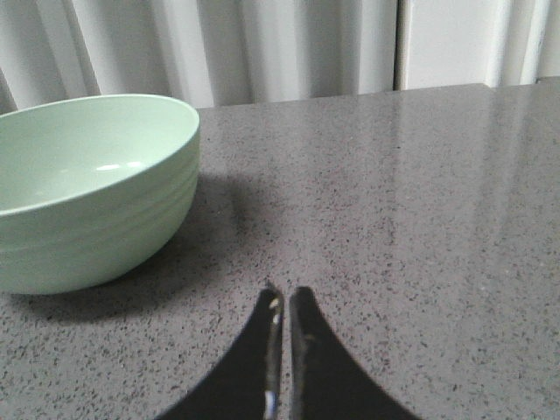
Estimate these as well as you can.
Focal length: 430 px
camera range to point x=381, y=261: 11.7 inches
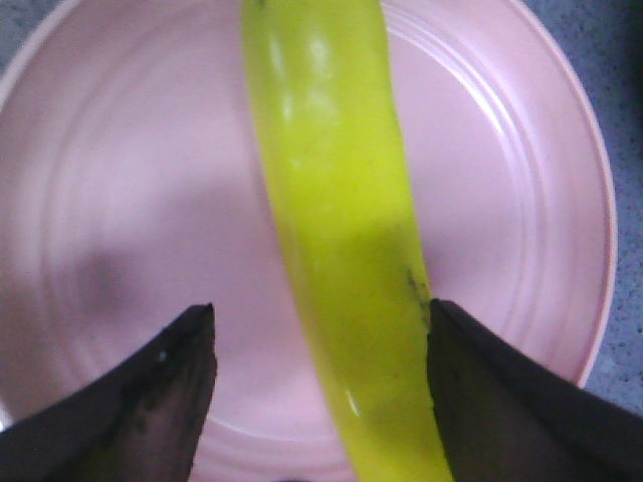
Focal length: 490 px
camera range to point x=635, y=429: 2.5 inches
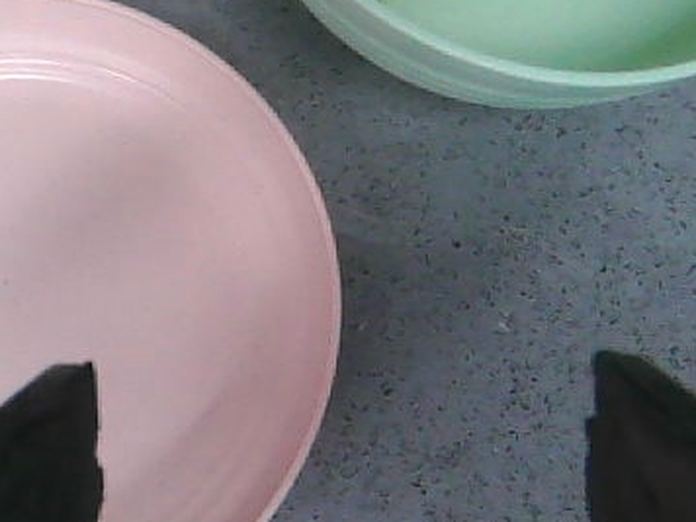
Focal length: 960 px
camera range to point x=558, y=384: 12.7 inches
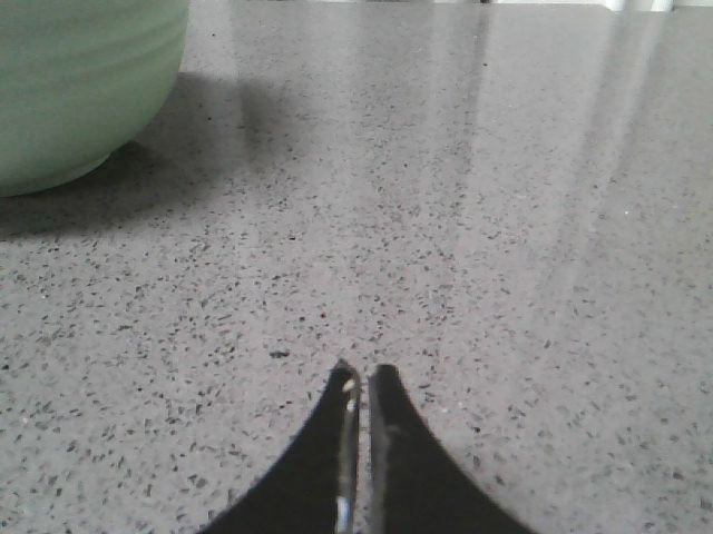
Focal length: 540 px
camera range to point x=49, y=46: 7.3 inches
